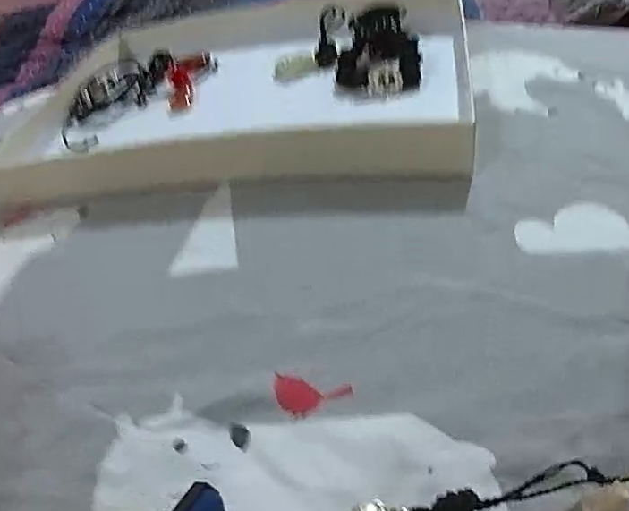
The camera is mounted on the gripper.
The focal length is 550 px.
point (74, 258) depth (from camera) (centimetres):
29.3
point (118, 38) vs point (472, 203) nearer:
point (472, 203)
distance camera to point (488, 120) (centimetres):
32.1
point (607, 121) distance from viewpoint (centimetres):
30.5
